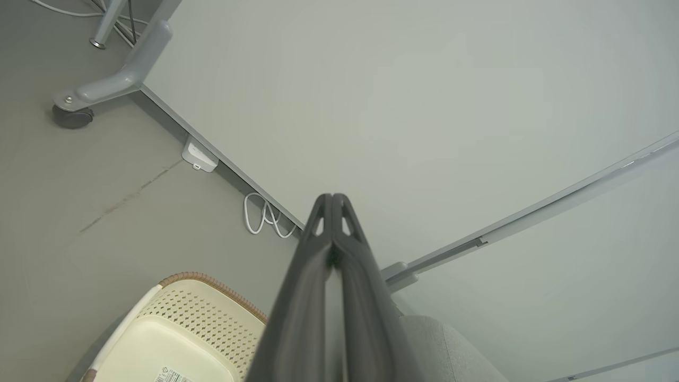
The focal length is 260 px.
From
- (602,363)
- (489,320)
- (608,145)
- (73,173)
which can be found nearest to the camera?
(73,173)

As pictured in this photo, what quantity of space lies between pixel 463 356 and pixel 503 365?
97.8cm

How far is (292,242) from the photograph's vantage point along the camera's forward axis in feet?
2.884

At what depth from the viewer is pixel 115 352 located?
0.386 metres

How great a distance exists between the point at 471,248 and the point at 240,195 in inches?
30.22

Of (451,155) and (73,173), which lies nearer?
(73,173)

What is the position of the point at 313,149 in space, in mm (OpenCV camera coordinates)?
(-69, -88, 703)

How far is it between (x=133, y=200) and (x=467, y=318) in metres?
1.218

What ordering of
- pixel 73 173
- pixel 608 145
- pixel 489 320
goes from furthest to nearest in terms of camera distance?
pixel 489 320
pixel 608 145
pixel 73 173

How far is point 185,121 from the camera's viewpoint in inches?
26.99

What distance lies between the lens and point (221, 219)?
2.313 feet

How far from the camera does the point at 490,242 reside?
83.2 cm

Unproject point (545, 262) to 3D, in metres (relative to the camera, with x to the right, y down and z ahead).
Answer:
(0.703, 0.275, 0.861)

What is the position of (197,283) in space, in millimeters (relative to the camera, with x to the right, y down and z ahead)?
(-233, 167, 419)

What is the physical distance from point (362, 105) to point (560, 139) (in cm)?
51.0

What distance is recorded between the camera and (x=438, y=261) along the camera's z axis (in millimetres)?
895

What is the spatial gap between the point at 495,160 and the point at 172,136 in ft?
2.922

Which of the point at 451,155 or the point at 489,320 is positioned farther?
the point at 489,320

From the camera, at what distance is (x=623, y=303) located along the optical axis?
95.1 cm

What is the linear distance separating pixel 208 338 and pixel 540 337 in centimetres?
134.8

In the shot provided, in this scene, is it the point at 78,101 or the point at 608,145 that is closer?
the point at 78,101

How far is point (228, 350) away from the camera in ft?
1.624

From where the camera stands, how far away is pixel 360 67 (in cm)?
58.8
